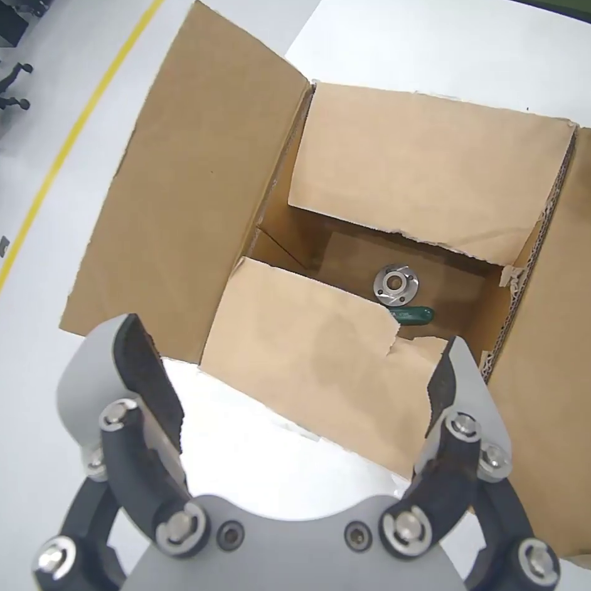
Operator: Pushing the round metal flange located at x=396, y=283 leftward: does that bring it nearer the image centre?
Robot: yes
Operator: If this photo were rotated 180 degrees, which side would the round metal flange located at x=396, y=283 be on, left or right?
Robot: left
